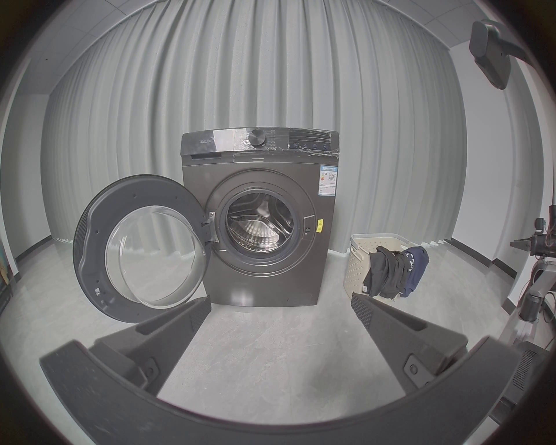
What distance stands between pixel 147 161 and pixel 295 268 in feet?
4.211

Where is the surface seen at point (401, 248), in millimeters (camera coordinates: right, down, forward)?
(780, 168, 774)

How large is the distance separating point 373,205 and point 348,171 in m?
0.391

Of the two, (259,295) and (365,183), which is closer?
(259,295)

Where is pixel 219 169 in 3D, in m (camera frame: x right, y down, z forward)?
(-0.209, -0.193, 0.511)

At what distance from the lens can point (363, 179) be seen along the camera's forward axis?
110.7 cm

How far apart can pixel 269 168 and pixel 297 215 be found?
8.13 inches

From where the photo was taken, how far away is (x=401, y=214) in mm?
1170

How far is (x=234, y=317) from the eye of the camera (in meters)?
0.686

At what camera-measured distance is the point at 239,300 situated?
72.1cm

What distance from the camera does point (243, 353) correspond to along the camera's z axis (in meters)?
0.506

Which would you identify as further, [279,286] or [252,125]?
[252,125]

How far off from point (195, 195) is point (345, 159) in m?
1.056

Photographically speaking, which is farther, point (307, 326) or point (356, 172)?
point (356, 172)

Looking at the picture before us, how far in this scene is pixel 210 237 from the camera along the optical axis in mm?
562

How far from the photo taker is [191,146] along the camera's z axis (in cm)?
47.2

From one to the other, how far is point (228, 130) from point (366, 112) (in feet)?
3.571

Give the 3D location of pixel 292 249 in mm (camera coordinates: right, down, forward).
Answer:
(63, 113, 627)

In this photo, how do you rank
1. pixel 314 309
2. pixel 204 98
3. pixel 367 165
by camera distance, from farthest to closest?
pixel 367 165
pixel 204 98
pixel 314 309

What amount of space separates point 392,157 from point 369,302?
143.1cm

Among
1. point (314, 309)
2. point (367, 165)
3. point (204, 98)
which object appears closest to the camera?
point (314, 309)

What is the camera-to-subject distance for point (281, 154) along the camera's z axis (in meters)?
0.494

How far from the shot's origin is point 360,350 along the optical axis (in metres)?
0.483
